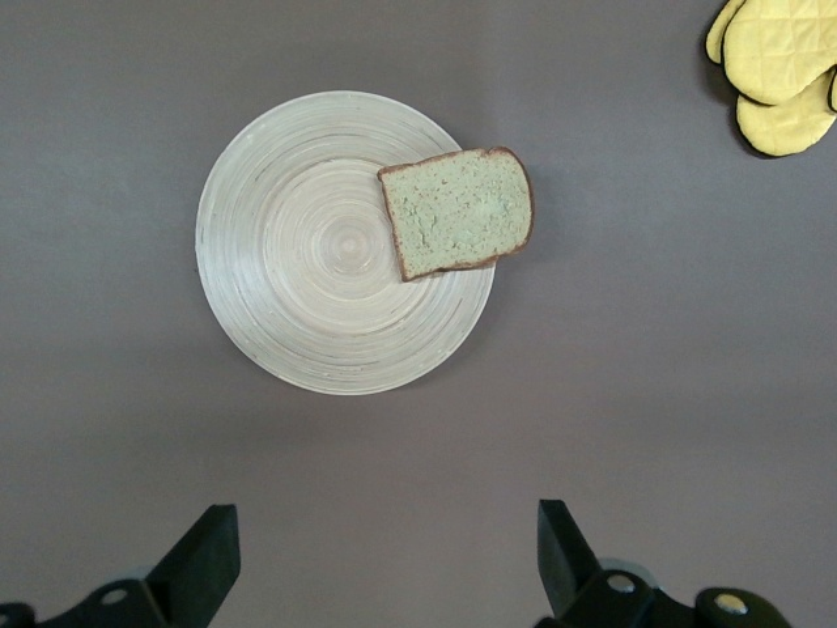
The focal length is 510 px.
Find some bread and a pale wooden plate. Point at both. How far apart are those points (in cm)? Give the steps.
Bread: pixel (458, 211), depth ≈ 48.5 cm
Pale wooden plate: pixel (300, 261), depth ≈ 53.5 cm
Offset across the image ≈ 16.9 cm
Depth offset = 53.5 − 48.5 = 5.0 cm
Distance = √(offset across the image² + depth offset²) = √(16.9² + 5.0²) = 17.6 cm
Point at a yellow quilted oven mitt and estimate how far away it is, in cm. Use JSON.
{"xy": [777, 67], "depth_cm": 48.9}
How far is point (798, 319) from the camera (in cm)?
54.9
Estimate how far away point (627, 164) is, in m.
0.531
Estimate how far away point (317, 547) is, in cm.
58.3
